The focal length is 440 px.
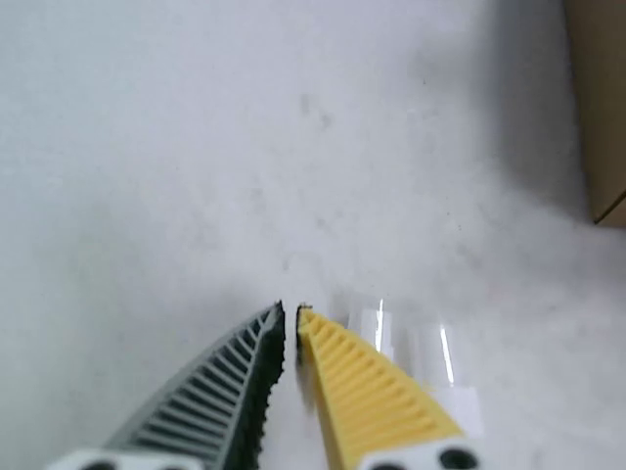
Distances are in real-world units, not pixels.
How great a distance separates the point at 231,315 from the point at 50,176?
0.118 m

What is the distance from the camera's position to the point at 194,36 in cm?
24.2

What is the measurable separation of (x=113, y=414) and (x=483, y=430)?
0.130 meters

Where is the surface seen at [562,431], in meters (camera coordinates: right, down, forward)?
(0.080, 0.063, 0.143)

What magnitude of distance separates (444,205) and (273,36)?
5.15 inches

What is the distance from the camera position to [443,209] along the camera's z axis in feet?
0.597

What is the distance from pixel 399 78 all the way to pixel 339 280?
10.6cm

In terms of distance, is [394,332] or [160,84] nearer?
[394,332]

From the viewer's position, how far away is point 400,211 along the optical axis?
0.183 metres

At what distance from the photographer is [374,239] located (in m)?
0.179

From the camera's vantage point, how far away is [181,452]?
7.8 cm

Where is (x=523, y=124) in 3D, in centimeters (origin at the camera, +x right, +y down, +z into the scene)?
(9.2, -4.9, 19.5)

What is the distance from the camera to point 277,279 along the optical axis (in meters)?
0.176

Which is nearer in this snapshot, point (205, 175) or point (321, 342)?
point (321, 342)

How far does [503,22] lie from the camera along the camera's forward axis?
0.726 feet

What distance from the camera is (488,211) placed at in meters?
0.179

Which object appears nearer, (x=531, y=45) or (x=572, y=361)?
(x=572, y=361)
